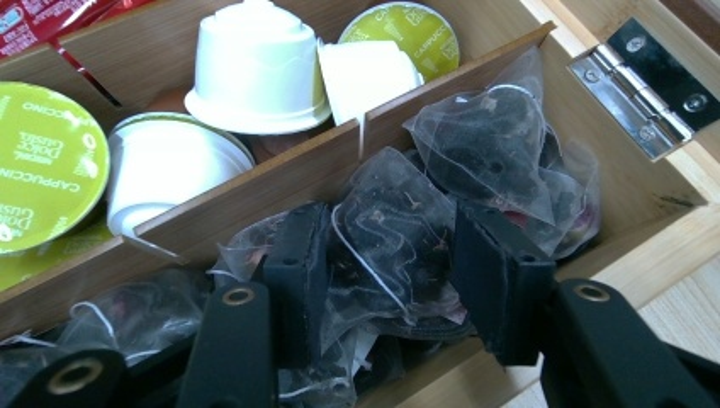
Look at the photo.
- Can the camera see the metal hinge right now? (Y/N)
- Y
- How far away from the viewer does the spot at column 28, row 177 sit, in millimetres?
- approx. 105 mm
- The spot at column 260, row 145 closer than 200 mm to the lens? (Y/N)
- Y
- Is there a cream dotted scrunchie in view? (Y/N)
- N
